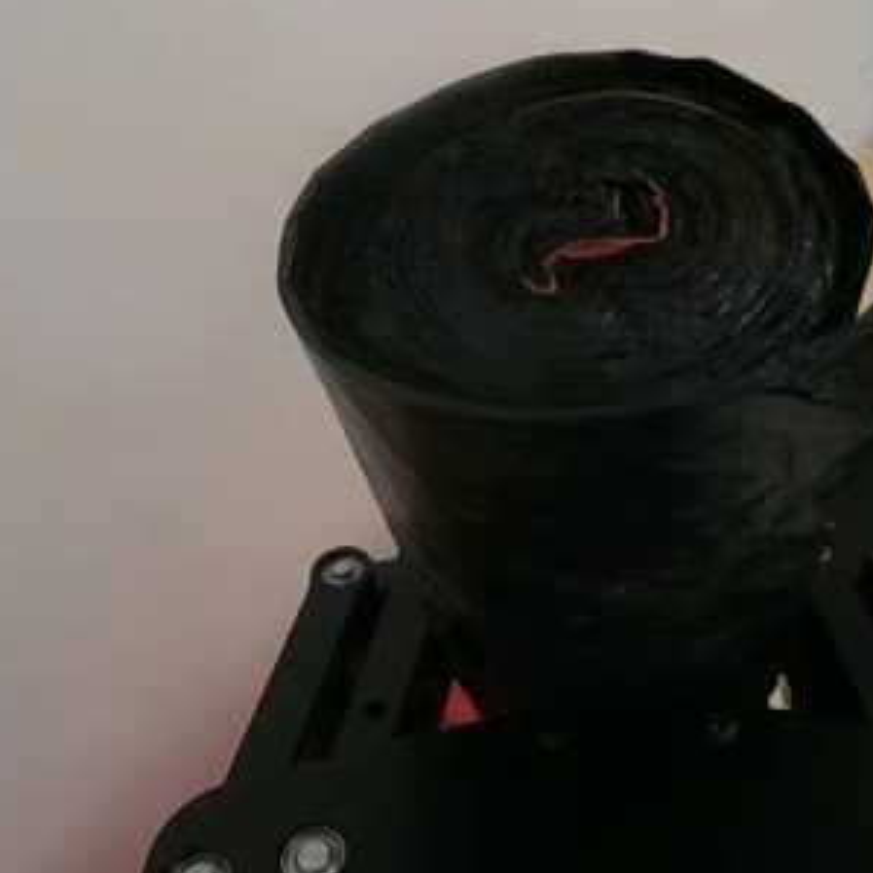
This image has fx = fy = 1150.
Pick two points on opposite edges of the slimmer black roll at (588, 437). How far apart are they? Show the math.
Physical span ≈ 7.5 cm
Edges: (530, 702), (672, 60)
Span in the image = sqrt((672 - 530)^2 + (702 - 60)^2) = 658 px
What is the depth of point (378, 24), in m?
0.317
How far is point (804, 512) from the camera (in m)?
0.115
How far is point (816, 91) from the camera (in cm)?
63.2
